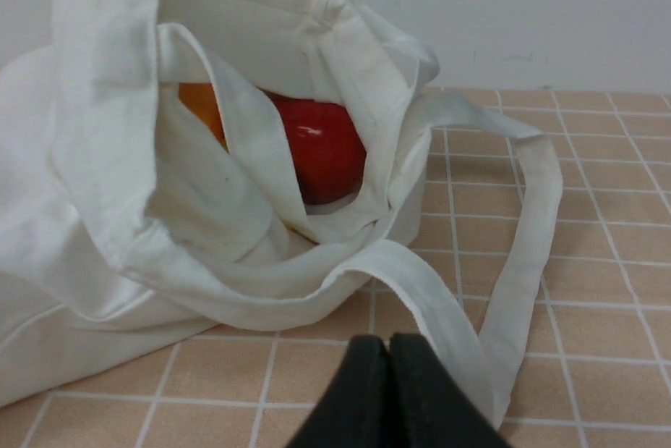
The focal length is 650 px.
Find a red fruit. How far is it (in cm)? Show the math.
Location: (323, 148)
Opposite edges: (307, 100), (342, 197)
Size in pixels = √((342 − 307)² + (197 − 100)²) = 103 px
True size ≈ 6.3 cm
Depth = focal length × true size ÷ size in pixels = 650 × 6.3 ÷ 103 = 39.8 cm
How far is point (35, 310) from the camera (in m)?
0.275
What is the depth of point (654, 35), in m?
0.580
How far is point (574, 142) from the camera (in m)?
0.535
